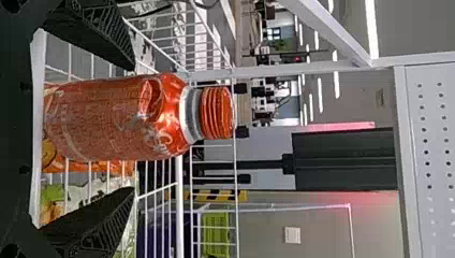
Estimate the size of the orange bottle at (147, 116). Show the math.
True size ≈ 13.7 cm
Endpoints: (43, 124), (234, 111)
Size in the image = √((234 − 43)² + (124 − 111)²) = 191 px
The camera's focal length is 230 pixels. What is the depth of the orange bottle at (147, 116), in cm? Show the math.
Depth = focal length × true size / size in the image = 230 × 13.7 / 191 = 16.5 cm
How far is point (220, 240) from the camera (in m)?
1.686
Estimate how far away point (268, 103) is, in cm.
920.2
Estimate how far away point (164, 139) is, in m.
0.151
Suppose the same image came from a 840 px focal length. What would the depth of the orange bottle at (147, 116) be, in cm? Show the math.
Depth = focal length × true size / size in the image = 840 × 13.7 / 191 = 60.3 cm
